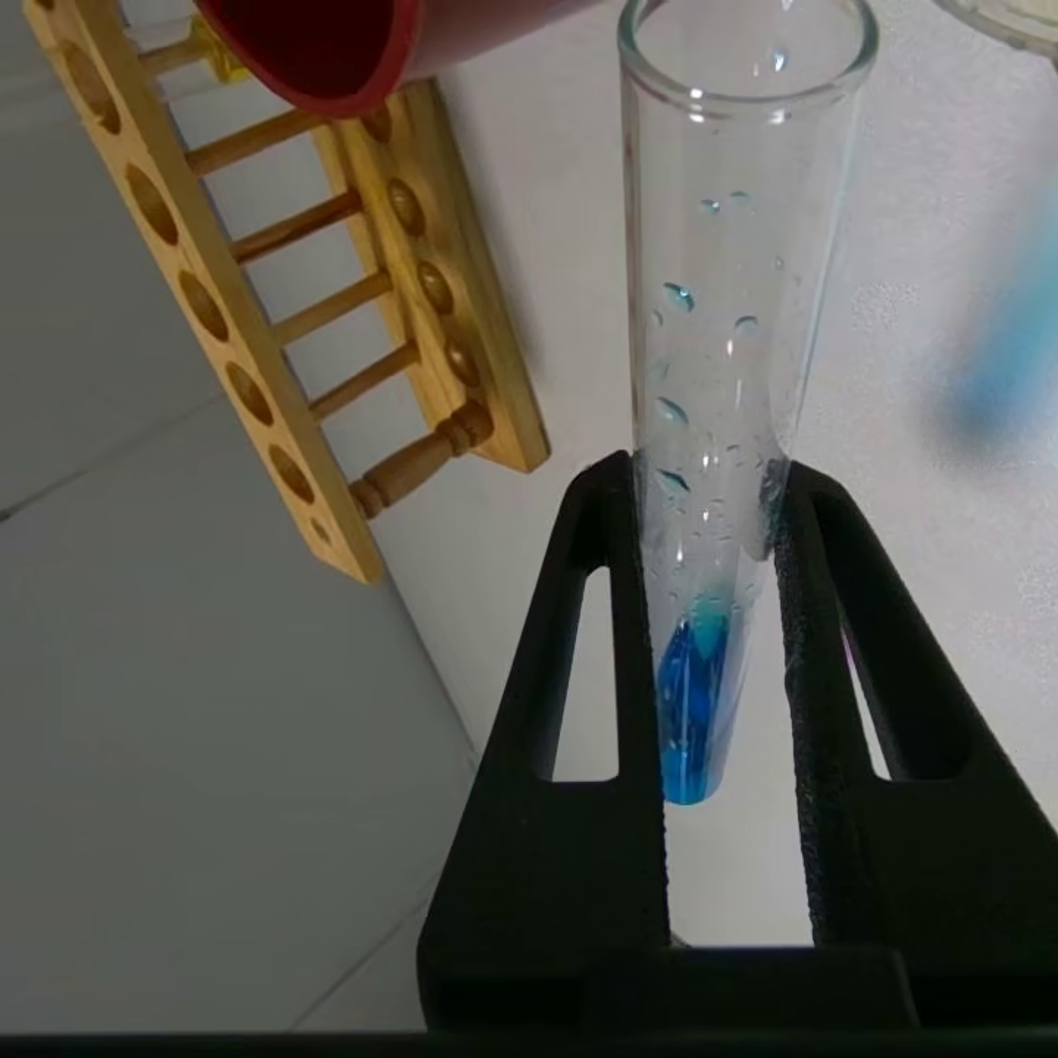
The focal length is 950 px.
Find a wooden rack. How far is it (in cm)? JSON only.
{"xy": [400, 203], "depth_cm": 31.1}
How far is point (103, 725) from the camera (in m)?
0.507
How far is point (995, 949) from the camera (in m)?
0.067
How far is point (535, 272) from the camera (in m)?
0.300
